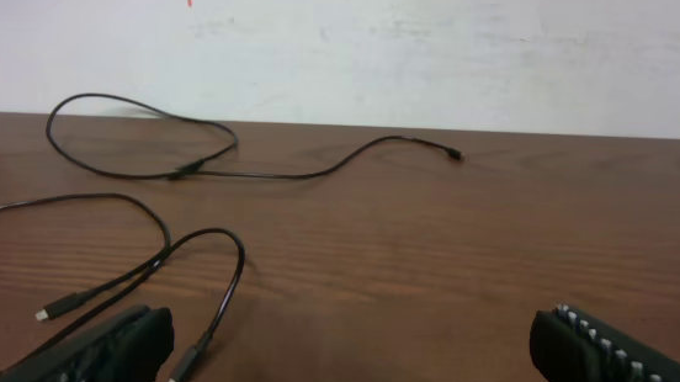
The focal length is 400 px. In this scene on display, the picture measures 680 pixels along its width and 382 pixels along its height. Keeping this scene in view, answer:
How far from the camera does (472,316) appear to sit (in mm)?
312

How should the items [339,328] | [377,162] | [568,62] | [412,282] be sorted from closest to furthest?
[339,328] → [412,282] → [377,162] → [568,62]

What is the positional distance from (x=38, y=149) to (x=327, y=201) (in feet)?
1.260

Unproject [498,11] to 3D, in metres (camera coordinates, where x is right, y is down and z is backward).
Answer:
(0.216, -0.245, -0.533)

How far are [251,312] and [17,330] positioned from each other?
0.528ft

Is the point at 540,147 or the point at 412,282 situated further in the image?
the point at 540,147

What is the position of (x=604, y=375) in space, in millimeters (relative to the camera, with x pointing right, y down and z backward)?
(50, 35, -74)

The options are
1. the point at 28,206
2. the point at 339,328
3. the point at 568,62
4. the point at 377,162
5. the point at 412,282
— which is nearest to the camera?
the point at 339,328

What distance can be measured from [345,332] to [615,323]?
8.49 inches

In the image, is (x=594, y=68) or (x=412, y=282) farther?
(x=594, y=68)

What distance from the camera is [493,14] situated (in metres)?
0.535

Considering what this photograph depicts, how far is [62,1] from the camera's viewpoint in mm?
539

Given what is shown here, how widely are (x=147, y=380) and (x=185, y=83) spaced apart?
1.867 ft

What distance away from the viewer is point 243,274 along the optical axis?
0.344 m

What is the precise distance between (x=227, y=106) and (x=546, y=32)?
474 millimetres

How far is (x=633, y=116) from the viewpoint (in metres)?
0.606

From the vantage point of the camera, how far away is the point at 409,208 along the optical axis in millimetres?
437

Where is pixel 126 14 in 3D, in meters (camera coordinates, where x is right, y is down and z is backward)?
(-0.289, -0.239, -0.546)

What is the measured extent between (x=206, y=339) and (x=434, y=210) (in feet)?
0.862

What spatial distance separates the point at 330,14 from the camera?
21.29 inches

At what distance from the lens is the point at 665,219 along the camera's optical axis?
434 millimetres

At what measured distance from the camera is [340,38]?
557 millimetres

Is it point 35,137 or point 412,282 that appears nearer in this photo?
point 412,282
